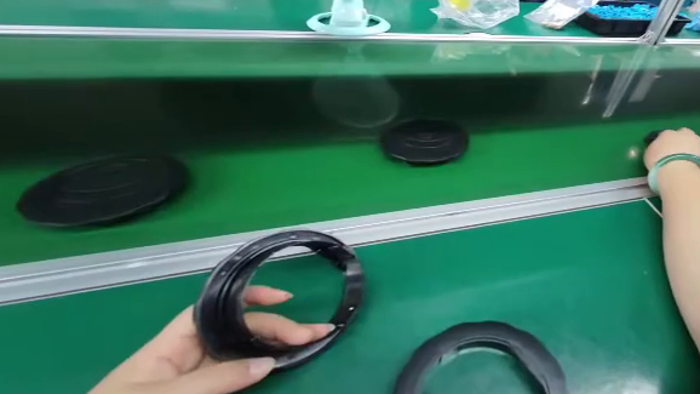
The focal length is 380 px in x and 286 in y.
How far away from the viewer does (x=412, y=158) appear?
19.57 inches

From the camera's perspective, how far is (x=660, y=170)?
377mm

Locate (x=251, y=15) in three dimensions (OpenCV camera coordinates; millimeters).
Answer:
(-512, -1227, 2099)

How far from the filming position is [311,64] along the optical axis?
102.2 cm

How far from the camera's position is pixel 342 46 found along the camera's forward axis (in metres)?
0.961

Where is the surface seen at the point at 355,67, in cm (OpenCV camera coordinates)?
(-0.2, -43.9, 100.6)

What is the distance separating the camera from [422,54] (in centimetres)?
97.7

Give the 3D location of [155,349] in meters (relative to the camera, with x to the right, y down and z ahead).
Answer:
(-0.101, 0.113, 0.318)

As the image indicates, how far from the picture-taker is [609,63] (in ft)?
4.708

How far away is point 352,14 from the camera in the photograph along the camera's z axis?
835mm

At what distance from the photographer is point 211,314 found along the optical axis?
323mm

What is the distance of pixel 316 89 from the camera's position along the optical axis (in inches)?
41.59
